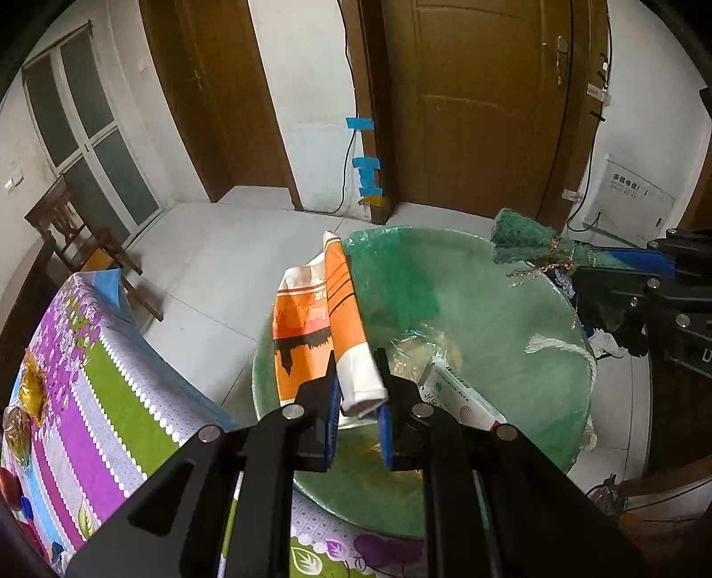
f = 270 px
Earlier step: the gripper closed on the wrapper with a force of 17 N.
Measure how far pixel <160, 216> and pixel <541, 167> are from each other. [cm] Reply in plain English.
~282cm
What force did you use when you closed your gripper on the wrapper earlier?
17 N
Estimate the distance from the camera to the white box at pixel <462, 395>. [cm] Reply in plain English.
About 26cm.
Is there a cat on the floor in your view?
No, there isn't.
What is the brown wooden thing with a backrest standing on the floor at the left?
It is a wooden chair.
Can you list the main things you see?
I see an orange and white wrapper in my gripper, a green-lined bin, a table with a colourful cloth, a chair, doors and another gripper on the right.
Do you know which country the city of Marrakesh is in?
Morocco
